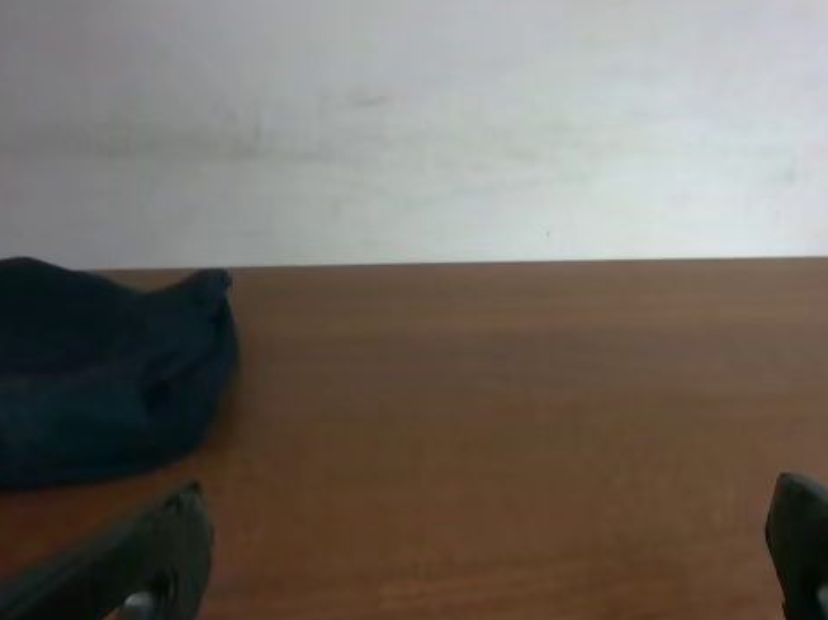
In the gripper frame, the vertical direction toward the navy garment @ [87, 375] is down.
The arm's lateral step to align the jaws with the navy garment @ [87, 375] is 225 millimeters to the left.
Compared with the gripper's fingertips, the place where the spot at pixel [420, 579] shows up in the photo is lower.
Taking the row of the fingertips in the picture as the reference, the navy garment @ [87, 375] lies above it.
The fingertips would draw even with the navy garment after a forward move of 196 millimeters.
